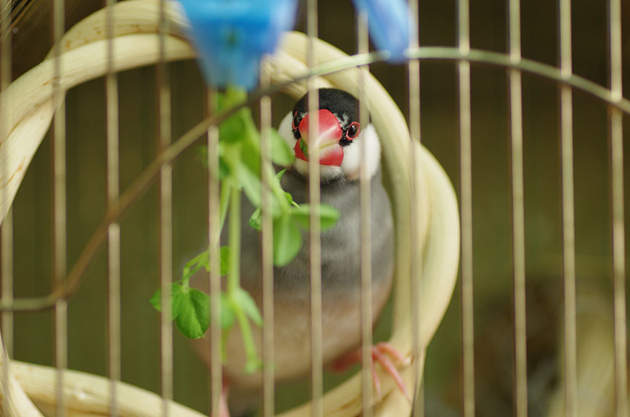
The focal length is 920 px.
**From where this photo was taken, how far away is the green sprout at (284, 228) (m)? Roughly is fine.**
0.29 m from the camera.

